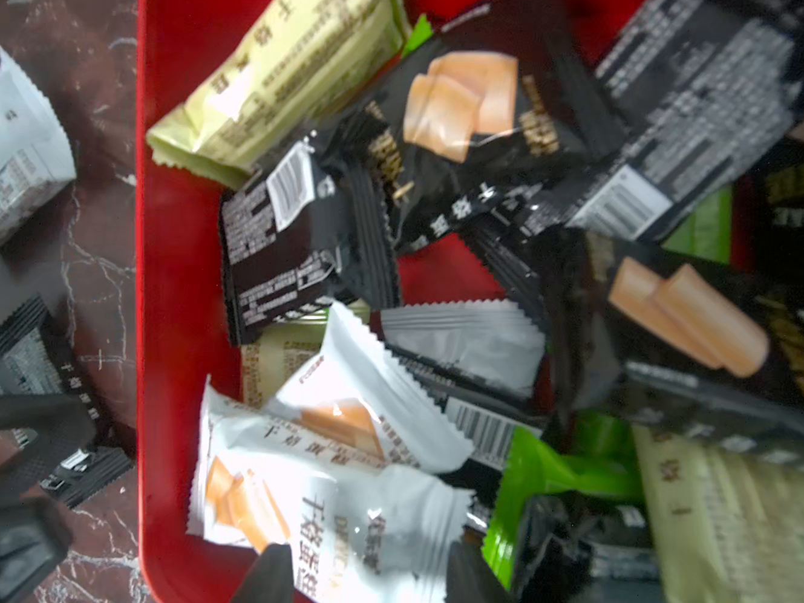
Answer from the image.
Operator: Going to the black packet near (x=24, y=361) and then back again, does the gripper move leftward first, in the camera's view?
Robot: yes
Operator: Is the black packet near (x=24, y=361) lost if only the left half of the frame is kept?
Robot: no
